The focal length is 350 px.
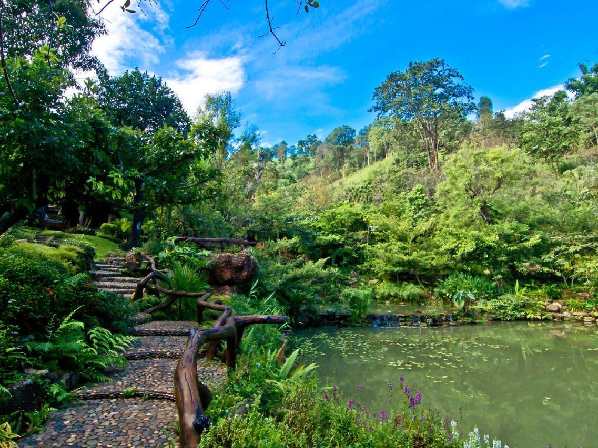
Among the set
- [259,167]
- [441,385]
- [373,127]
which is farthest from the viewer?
[373,127]

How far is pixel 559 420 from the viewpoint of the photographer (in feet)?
15.0

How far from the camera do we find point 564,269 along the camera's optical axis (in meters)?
12.8

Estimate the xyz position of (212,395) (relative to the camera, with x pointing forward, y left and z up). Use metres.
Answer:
(2.55, 0.63, -1.24)

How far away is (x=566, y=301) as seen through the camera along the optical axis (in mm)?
11853

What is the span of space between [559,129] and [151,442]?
27.9 meters

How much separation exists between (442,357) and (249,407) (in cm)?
567

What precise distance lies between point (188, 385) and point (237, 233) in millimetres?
10355

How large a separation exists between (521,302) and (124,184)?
12.2 metres

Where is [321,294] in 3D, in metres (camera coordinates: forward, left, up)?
(11.32, -0.70, -2.26)

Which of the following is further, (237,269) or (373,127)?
(373,127)

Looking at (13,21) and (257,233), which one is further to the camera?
(257,233)

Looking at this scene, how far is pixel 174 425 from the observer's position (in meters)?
2.48

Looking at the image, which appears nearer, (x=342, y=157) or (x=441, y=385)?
(x=441, y=385)

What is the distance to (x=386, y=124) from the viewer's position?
85.9 feet

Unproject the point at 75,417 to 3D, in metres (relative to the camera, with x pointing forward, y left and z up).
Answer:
(2.53, 1.61, -1.40)

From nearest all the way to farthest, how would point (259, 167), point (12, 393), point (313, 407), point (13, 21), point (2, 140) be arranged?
point (12, 393), point (313, 407), point (2, 140), point (13, 21), point (259, 167)

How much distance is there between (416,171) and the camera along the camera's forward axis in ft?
81.8

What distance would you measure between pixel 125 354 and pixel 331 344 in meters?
5.14

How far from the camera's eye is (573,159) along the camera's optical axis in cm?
2260

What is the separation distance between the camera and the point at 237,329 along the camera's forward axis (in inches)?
131

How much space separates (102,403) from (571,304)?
13.4 meters

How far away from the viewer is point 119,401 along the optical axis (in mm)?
2876
